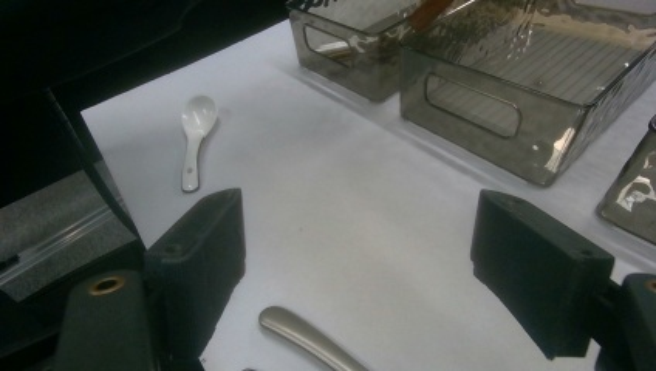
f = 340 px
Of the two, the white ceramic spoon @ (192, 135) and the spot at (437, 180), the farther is the white ceramic spoon @ (192, 135).
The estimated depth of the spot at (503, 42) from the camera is 0.396 m.
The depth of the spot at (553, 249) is 0.068 m.
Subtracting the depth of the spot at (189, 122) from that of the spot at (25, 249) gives 0.842 m.
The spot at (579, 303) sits 0.065 m from the camera.
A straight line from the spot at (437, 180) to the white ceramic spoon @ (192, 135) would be 0.253 m long.
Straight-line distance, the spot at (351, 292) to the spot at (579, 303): 0.169 m.
